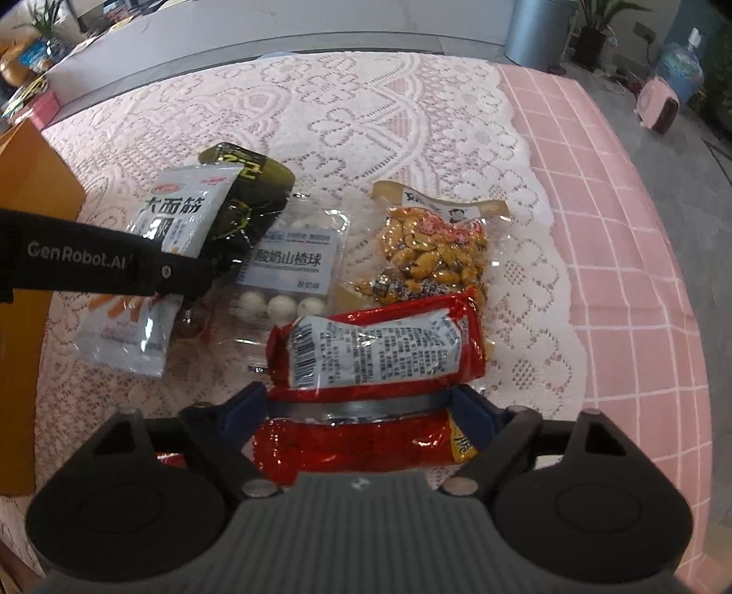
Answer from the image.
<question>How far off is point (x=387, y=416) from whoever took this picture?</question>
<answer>5.5 inches</answer>
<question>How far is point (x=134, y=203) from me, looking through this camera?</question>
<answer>9.6 inches</answer>
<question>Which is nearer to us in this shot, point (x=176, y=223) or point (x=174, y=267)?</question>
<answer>point (x=174, y=267)</answer>
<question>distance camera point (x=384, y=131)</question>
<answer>10.2 inches</answer>
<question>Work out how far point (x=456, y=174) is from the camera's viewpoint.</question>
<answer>9.4 inches</answer>
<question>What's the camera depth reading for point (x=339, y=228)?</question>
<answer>8.3 inches</answer>
